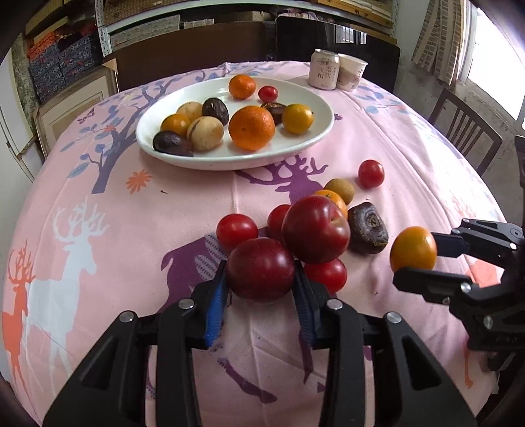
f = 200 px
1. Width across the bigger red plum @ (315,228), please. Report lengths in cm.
About 4.0 cm.
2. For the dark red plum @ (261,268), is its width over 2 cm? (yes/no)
Yes
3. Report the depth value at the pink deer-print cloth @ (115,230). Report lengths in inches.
6.2 in.
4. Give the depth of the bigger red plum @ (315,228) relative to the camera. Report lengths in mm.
104 mm, roughly.
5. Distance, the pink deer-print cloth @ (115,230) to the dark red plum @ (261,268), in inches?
Roughly 6.0 in in a straight line.
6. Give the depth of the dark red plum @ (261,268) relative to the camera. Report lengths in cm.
Looks like 9.5 cm.
